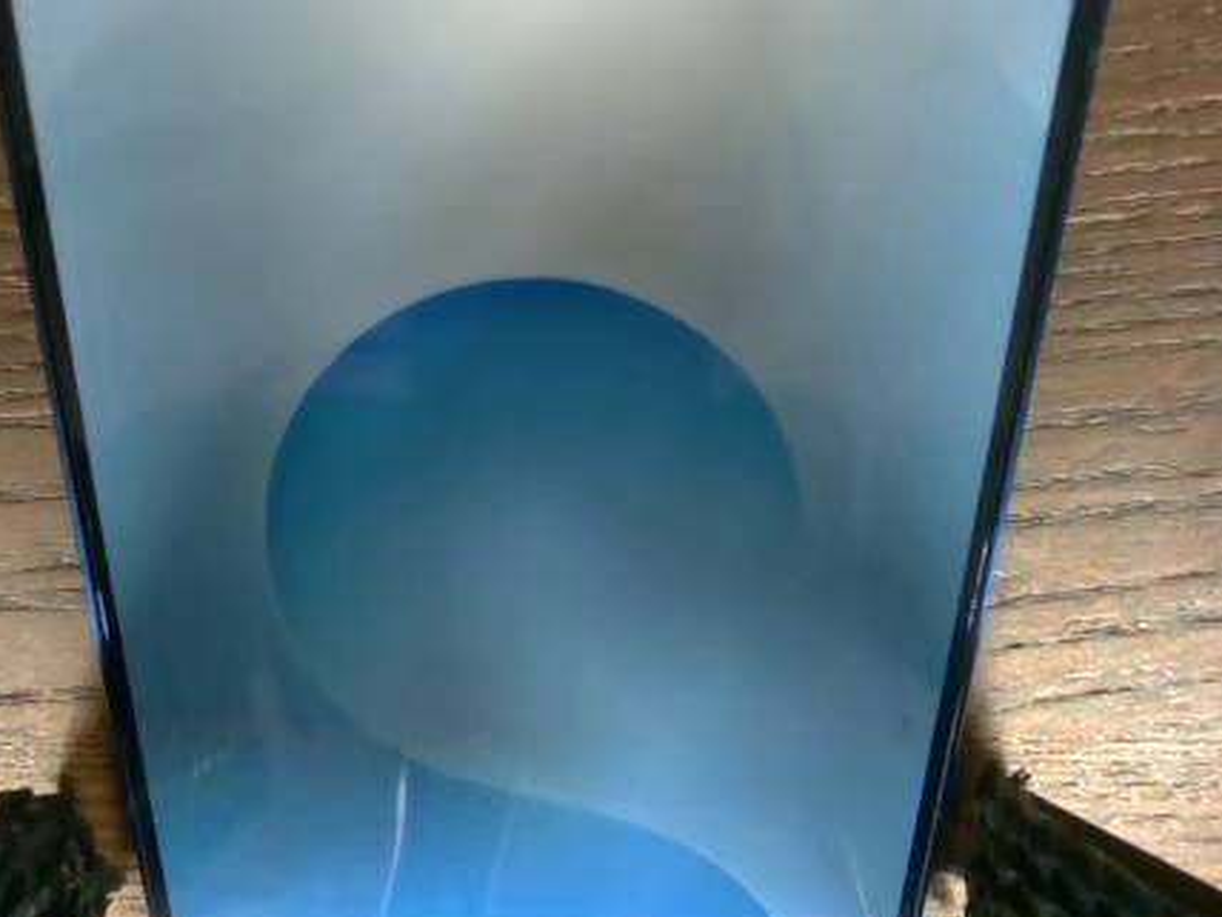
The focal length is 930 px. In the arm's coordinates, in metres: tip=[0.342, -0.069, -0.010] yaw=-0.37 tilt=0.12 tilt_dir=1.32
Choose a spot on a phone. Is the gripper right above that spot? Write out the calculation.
Phone: pixel (541, 287)
Spot straight below the gripper: (530, 844)
Gap right in the image ≈ 0.001 m
Gap up in the image ≈ 0.056 m
Image right, in the arm's axes = (cos(yaw), sin(yaw)) = (cos(-0.37), sin(-0.37)) = (0.932, -0.362)
Image up, in the arm's axes = (-sin(yaw), cos(yaw)) = (0.362, 0.932)
Move = gap right × image right + gap up × image up = 0.001 × (0.932, -0.362) + 0.056 × (0.362, 0.932) = (0.021, 0.052) m
Target = tip + move = (0.342, -0.069) + (0.021, 0.052) = (0.363, -0.017) m
Distance to move = √(0.021² + 0.052²) = 0.056 m
Lined up (within 0.02 m)? 0.056 ≥ 0.02, so no
